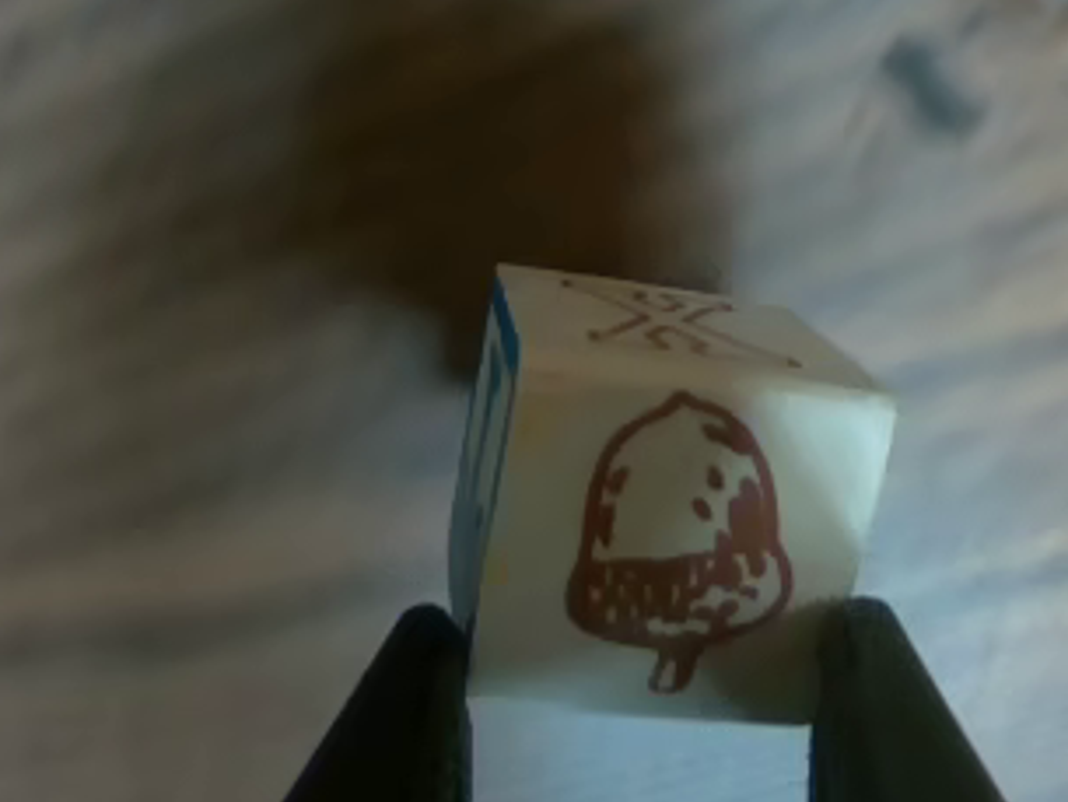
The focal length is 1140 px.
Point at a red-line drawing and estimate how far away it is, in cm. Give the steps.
Pixel: (677, 583)
Edges: (572, 622), (769, 464)
Size in pixels = √((769 - 572)² + (622 - 464)²) = 253 px
Real size ≈ 1.9 cm
Depth = focal length × real size / size in pixels = 1140 × 1.9 / 253 = 8.6 cm
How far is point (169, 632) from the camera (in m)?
0.133
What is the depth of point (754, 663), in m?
0.090
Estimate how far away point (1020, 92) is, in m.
0.121
